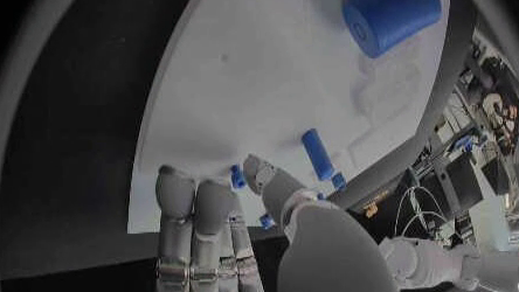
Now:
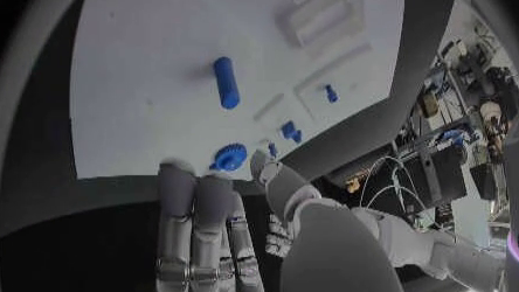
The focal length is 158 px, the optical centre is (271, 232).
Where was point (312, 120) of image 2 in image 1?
[354, 168]
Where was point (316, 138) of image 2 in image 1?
[352, 180]
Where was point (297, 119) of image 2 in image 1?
[344, 170]
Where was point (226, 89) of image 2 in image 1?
[323, 163]
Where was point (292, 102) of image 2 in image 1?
[345, 157]
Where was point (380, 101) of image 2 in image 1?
[406, 140]
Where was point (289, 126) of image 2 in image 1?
[338, 177]
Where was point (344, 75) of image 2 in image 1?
[386, 129]
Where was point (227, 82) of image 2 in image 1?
[322, 156]
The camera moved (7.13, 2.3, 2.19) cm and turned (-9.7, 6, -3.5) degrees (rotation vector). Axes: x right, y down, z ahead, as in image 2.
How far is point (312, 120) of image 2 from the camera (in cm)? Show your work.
In image 1: (354, 168)
Lens distortion: too large to triangulate
Estimated depth ≈ 26.4 cm
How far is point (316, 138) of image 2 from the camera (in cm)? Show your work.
In image 1: (352, 180)
Lens distortion: too large to triangulate
Estimated depth ≈ 35.4 cm
